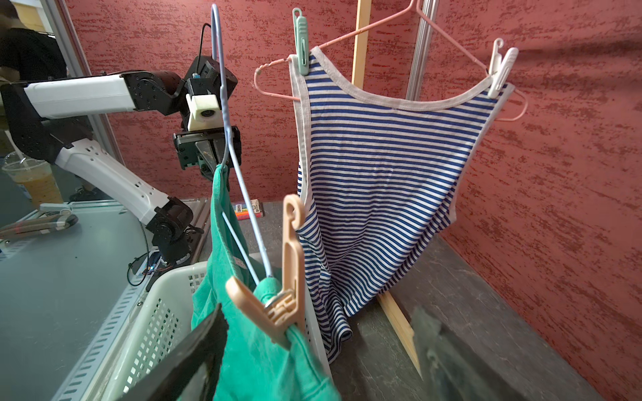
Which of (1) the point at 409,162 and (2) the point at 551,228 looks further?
(2) the point at 551,228

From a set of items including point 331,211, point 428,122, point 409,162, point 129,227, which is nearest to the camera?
point 428,122

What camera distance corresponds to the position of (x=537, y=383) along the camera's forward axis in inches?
14.86

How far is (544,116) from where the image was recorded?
0.425 metres

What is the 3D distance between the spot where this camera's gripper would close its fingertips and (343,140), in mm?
280

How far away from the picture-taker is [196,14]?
2.024 ft

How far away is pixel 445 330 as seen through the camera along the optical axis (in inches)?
3.15

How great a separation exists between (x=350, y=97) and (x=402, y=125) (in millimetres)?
90

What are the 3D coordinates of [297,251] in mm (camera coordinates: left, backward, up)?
(9, -101, -23)

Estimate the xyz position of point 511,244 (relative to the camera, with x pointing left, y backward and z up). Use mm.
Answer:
(-438, -506, -101)

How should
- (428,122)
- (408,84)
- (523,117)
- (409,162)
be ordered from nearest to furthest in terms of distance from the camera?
(428,122) < (409,162) < (523,117) < (408,84)

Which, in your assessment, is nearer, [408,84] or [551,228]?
[551,228]

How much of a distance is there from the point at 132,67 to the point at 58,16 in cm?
15.9

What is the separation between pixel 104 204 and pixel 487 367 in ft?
3.506

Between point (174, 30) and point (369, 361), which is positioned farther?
point (174, 30)

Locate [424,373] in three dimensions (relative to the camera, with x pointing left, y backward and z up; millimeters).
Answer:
(-41, -85, -62)

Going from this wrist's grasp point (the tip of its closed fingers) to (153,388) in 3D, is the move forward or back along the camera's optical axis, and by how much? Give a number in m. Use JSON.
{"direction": "back", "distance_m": 0.038}

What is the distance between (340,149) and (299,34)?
0.150 m

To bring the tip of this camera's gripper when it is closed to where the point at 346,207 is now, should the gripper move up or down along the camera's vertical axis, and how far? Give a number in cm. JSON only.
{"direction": "up", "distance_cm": 3.3}

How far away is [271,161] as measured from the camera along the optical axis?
33.10 inches

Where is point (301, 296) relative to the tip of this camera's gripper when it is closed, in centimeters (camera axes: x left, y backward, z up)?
(0.8, -1.0, 0.7)

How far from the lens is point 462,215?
0.632m

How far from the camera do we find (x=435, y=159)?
36.1 centimetres

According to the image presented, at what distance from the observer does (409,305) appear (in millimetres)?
495

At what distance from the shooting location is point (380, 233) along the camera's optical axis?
43.5 centimetres

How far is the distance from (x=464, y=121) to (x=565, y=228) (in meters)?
0.288

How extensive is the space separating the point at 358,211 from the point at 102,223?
81.2cm
